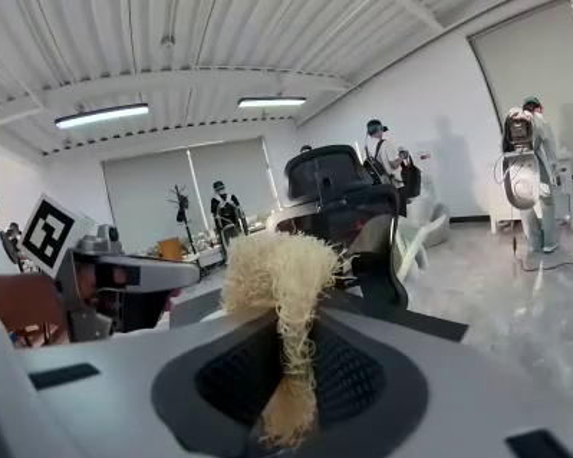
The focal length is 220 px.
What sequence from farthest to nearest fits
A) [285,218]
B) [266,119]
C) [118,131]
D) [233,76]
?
[266,119], [118,131], [233,76], [285,218]

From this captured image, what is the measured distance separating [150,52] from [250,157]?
289.7 cm

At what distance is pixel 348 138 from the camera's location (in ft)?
12.617

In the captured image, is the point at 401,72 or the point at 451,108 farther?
the point at 401,72

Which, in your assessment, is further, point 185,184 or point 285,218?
point 185,184

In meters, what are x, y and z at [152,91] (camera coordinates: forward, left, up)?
(2.158, 1.701, 1.658)

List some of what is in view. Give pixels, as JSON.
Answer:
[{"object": "scrubber", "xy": [285, 289]}]

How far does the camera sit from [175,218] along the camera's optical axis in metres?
4.021

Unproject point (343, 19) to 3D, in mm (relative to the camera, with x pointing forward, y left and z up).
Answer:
(1767, -636, 2392)

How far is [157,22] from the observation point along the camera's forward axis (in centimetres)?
128.4

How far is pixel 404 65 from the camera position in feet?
8.116

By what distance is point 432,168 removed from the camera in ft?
8.779

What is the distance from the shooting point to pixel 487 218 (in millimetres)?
2203

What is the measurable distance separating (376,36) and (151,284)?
3591 mm

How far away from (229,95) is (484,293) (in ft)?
13.452

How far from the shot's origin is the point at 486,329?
3.099ft

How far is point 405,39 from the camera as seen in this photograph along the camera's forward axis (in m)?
2.198

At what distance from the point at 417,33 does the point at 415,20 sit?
0.296 metres
